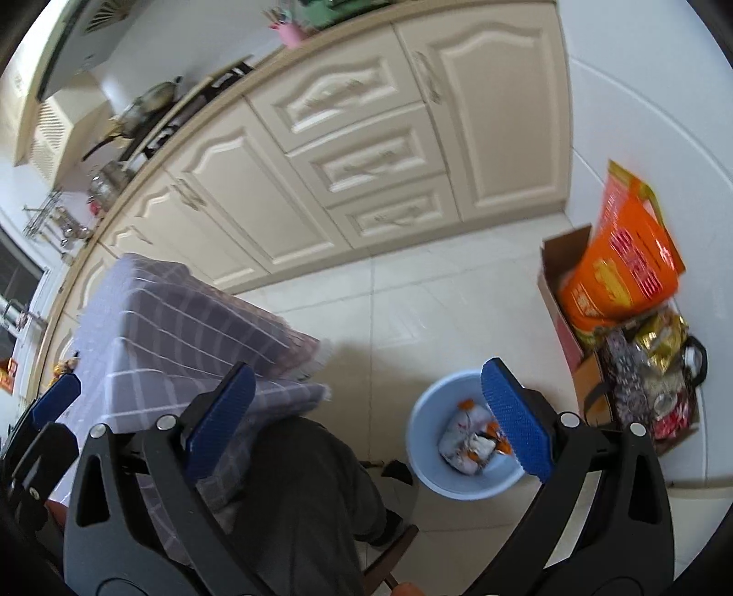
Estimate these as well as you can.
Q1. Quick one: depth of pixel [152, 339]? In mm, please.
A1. 232 mm.

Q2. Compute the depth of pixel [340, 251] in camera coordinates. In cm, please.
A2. 107.5 cm.

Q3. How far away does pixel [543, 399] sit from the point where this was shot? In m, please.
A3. 0.078 m.

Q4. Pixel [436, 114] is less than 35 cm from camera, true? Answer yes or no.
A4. No.

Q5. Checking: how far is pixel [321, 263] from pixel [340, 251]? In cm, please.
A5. 10.9 cm.

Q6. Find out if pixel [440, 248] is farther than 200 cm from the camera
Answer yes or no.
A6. No.

